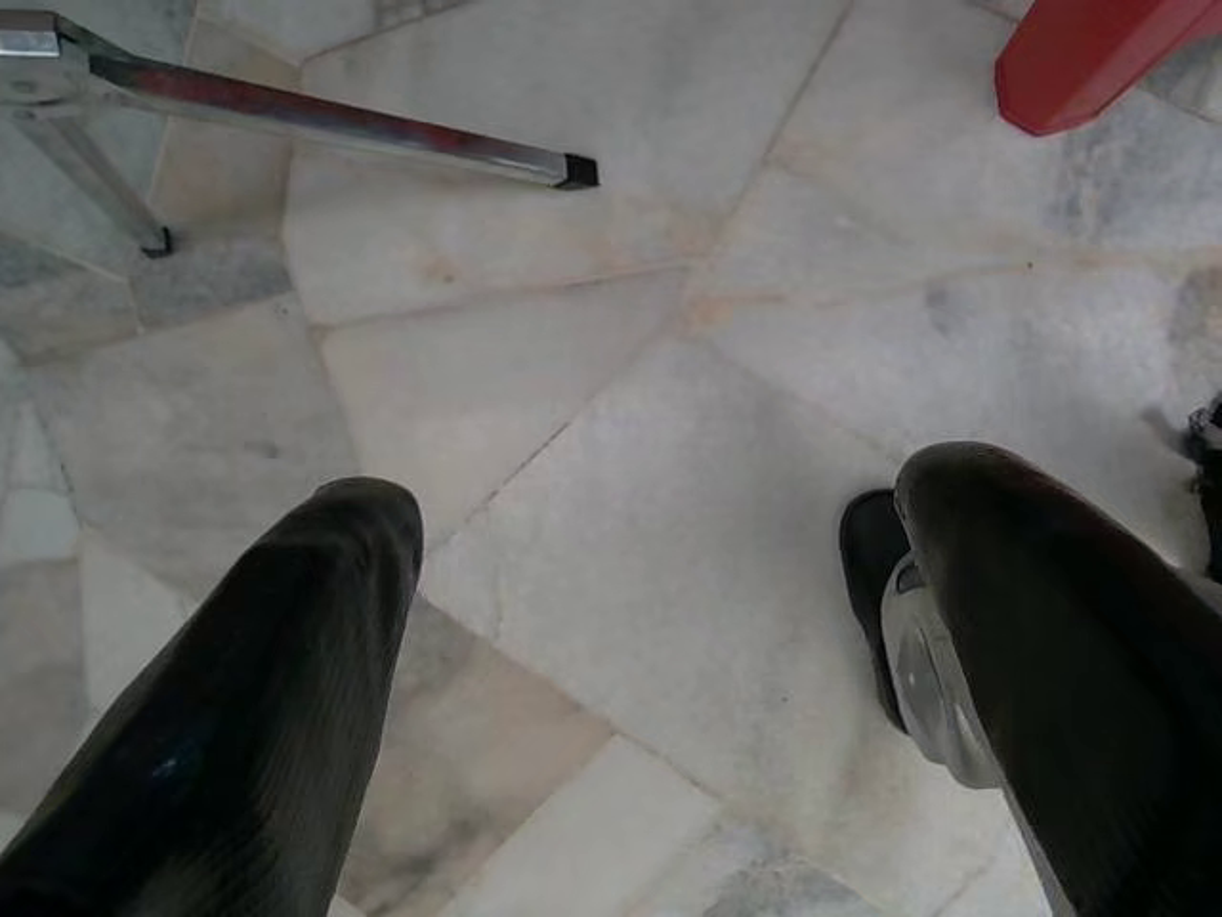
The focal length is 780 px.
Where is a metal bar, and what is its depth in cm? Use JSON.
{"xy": [155, 86], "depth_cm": 39.8}
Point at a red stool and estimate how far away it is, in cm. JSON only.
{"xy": [1075, 52], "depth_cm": 49.6}
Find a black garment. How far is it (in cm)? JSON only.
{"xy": [281, 673], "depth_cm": 6.2}
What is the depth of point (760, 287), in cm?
62.2
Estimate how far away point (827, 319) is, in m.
0.616
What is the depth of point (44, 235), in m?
0.734
